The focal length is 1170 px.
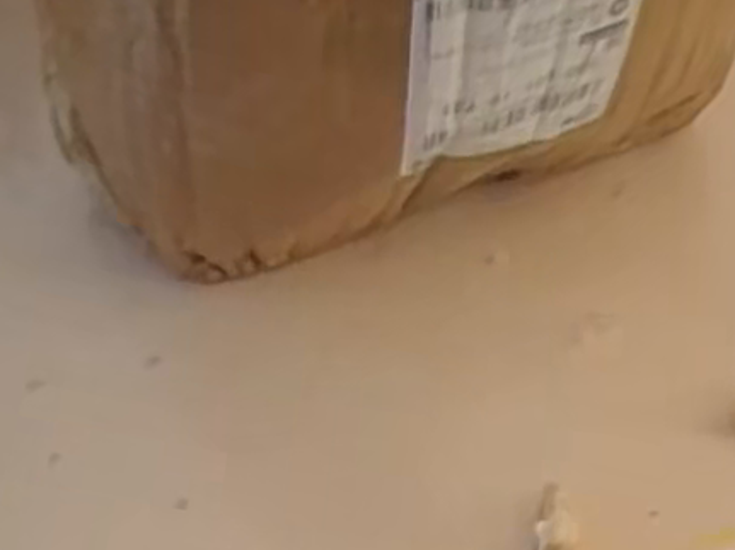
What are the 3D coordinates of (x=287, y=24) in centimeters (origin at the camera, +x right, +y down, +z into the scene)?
(-1.9, -6.4, 31.3)

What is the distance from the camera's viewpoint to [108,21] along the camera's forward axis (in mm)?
344

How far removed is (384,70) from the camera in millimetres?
324

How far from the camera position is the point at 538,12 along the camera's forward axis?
1.046ft

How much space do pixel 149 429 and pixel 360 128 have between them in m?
0.113

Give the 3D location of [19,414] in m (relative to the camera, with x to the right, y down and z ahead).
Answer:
(-0.104, 0.043, 0.387)

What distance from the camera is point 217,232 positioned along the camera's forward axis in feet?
1.270

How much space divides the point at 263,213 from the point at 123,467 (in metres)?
0.087

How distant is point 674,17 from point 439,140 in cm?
8.4

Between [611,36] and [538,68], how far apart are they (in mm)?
26

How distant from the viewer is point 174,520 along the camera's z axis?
1.151 ft

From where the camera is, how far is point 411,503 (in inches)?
13.78

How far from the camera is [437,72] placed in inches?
12.80

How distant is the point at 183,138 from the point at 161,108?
0.012m

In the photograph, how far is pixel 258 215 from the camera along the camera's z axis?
15.01 inches

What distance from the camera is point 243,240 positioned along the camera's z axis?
0.391m

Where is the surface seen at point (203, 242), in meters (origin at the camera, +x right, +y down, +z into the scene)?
(-0.050, -0.010, 0.392)

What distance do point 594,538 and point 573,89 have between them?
136 millimetres
